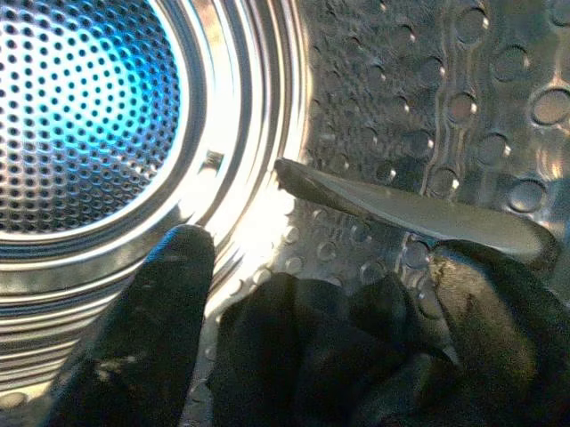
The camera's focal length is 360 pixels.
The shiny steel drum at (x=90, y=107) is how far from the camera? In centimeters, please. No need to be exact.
42 cm

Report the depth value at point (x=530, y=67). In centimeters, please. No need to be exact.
22 cm

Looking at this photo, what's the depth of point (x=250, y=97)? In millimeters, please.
471 mm

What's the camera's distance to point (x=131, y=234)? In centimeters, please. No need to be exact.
45 cm

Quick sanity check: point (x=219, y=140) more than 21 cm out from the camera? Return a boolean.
true

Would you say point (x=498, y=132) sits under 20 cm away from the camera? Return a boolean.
false

